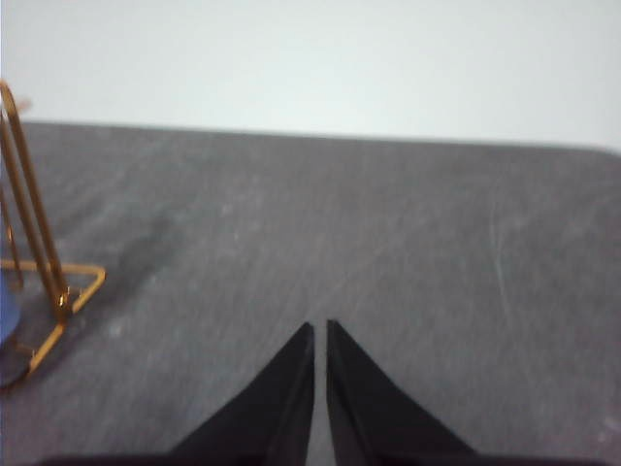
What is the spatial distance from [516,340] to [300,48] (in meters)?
0.503

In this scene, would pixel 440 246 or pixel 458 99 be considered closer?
pixel 440 246

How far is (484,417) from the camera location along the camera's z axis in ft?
0.832

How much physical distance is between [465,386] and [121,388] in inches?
8.22

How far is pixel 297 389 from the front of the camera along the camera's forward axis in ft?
0.284

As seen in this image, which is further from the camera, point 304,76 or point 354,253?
point 304,76

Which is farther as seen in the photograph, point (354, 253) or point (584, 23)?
point (584, 23)

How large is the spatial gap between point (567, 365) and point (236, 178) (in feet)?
1.299

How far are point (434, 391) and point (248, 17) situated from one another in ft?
1.838

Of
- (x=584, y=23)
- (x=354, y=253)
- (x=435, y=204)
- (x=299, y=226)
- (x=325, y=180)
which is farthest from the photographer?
(x=584, y=23)

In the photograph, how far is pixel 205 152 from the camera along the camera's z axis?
0.611 meters

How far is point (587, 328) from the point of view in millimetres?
322

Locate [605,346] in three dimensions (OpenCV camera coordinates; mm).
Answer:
(201, 80, 307)

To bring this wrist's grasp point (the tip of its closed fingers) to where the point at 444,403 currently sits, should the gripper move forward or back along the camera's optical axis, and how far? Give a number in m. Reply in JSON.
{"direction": "forward", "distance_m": 0.138}

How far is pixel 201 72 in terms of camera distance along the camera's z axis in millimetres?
660

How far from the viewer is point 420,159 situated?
616 millimetres

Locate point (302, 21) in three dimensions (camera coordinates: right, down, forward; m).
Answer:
(-0.023, -0.297, 0.621)

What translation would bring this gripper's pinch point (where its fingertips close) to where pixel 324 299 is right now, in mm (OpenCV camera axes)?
(4, 23, 218)

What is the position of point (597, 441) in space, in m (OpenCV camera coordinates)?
(0.154, 0.116, 0.242)

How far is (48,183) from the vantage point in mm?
506

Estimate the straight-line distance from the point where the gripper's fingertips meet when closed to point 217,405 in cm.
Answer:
16.2

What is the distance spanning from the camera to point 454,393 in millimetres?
268

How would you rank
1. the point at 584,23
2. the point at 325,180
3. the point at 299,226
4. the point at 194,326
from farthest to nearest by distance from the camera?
the point at 584,23 → the point at 325,180 → the point at 299,226 → the point at 194,326

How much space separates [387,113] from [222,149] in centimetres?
25.7

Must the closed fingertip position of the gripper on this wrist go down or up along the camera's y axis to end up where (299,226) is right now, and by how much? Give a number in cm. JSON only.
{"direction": "up", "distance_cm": 3.5}

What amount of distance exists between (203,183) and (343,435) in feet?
1.529

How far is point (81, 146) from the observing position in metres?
0.618
